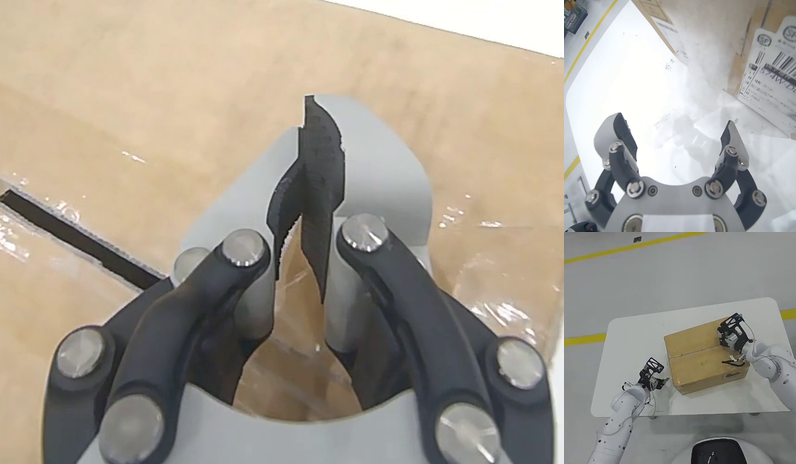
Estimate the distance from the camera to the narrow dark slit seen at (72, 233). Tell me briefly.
Maybe 16.1 cm.

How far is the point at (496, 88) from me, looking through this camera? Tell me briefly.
The camera is 13.3 cm from the point at (496, 88).

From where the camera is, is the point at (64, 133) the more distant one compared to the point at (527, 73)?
yes

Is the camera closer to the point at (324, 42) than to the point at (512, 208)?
no

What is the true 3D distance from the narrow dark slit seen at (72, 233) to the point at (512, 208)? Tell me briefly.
That's roughly 14.2 cm.

